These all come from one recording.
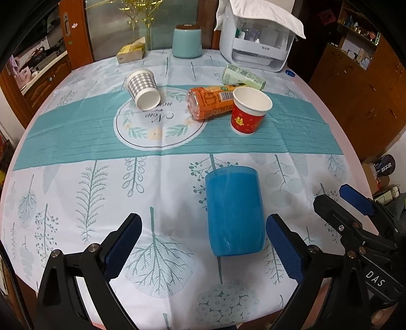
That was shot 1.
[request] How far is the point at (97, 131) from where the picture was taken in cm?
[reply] 26.4 cm.
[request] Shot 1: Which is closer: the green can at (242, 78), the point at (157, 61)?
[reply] The green can at (242, 78).
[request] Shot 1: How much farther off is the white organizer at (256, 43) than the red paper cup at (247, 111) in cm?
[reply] 13.4 cm.
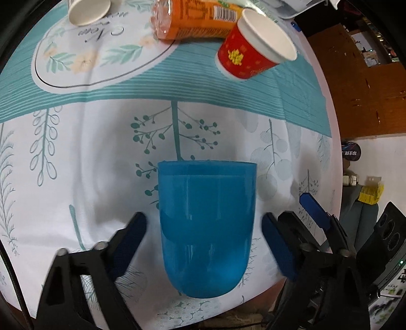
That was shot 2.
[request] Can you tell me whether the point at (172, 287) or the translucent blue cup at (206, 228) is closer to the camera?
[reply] The translucent blue cup at (206, 228).
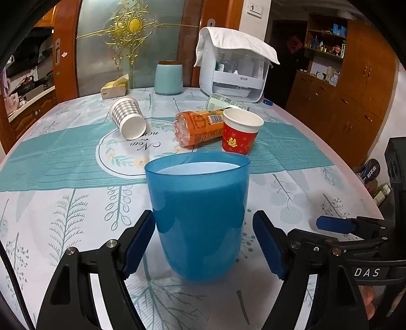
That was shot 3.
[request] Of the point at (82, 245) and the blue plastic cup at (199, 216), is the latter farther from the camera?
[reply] No.
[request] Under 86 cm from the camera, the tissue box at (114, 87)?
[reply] Yes.
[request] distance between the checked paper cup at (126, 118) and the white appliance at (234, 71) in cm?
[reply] 44.8 cm.
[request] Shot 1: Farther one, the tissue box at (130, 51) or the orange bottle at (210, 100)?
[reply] The tissue box.
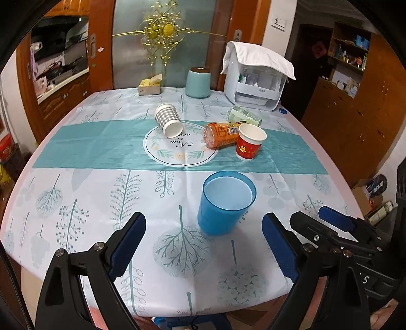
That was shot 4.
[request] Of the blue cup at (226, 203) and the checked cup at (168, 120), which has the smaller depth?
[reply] The blue cup.
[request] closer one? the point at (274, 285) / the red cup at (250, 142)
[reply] The point at (274, 285).
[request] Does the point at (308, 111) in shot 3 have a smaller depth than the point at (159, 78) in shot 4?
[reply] No.
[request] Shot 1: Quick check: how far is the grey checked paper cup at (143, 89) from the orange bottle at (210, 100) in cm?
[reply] 13.4 cm.
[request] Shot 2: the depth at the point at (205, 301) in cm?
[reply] 14.2 cm.
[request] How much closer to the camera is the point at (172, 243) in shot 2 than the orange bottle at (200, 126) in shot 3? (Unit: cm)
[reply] 16.4 cm.
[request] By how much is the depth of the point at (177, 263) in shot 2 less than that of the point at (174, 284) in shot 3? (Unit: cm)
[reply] 3.1 cm.
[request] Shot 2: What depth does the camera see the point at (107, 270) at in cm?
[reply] 5.2 cm.
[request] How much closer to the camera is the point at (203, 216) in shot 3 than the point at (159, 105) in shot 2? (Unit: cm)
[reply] 3.9 cm.
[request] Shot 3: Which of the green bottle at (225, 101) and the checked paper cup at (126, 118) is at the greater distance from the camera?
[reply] The green bottle.
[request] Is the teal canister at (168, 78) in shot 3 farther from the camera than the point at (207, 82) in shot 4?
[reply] No.
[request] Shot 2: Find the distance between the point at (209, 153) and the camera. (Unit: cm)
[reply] 14.5 cm.
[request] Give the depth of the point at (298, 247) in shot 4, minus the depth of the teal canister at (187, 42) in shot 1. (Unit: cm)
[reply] -33.1 cm.
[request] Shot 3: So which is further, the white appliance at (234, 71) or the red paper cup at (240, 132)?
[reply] The white appliance.
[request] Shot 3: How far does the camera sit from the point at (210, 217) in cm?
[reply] 8.7 cm.
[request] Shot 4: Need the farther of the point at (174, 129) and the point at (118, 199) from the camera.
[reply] The point at (174, 129).
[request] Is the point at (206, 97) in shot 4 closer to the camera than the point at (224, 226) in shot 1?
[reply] No.
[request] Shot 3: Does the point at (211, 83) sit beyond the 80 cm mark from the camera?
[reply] No.
